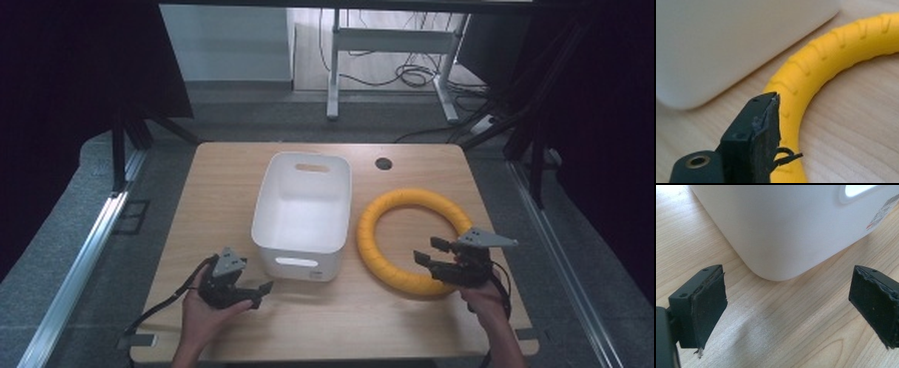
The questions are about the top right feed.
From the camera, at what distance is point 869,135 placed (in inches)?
8.33

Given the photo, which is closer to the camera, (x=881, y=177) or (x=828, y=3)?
(x=881, y=177)

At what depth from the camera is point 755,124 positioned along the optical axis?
8.2cm

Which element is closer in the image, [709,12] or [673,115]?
[709,12]

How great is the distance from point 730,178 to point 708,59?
18.9 cm

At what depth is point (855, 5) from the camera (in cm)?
34.8

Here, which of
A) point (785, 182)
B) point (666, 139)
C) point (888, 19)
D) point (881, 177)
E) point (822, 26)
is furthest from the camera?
point (822, 26)

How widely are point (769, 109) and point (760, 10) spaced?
0.600 ft

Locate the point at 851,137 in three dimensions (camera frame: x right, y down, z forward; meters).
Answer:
(0.062, 0.039, 0.214)

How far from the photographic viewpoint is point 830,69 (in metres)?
0.24

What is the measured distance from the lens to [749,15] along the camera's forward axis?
9.89 inches

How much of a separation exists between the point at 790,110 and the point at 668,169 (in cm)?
12.0

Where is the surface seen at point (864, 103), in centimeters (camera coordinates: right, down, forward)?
(8.1, 1.1, 23.4)

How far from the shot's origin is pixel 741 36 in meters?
0.26

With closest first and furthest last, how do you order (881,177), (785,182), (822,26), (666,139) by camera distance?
1. (785,182)
2. (881,177)
3. (666,139)
4. (822,26)

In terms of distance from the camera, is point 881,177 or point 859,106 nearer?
point 881,177

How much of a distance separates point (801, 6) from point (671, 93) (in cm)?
15.4

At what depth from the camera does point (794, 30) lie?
0.968 feet

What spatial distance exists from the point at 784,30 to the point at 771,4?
1.41 inches

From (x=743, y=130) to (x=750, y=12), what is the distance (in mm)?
191

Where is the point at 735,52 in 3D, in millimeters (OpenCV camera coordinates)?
(-39, -37, 263)

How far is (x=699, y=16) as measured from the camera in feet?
0.74

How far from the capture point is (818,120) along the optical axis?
0.23 metres
